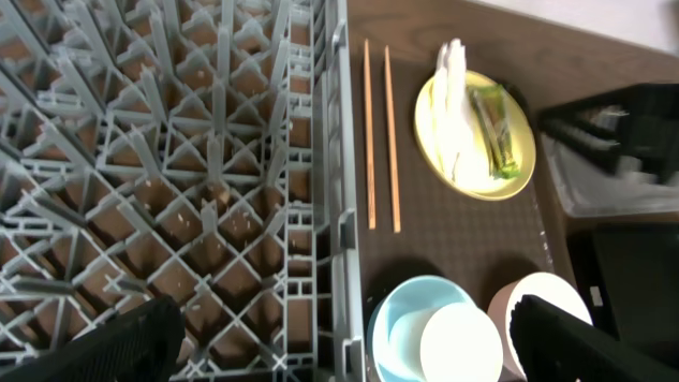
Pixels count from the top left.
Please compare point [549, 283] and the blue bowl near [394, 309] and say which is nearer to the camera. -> The blue bowl near [394, 309]
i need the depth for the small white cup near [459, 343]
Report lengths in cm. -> Approximately 28.4 cm
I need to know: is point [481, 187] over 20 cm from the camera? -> Yep
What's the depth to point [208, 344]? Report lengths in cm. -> Approximately 29.5 cm
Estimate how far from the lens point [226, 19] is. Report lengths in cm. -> Approximately 35.0 cm
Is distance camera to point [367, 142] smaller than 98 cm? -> Yep
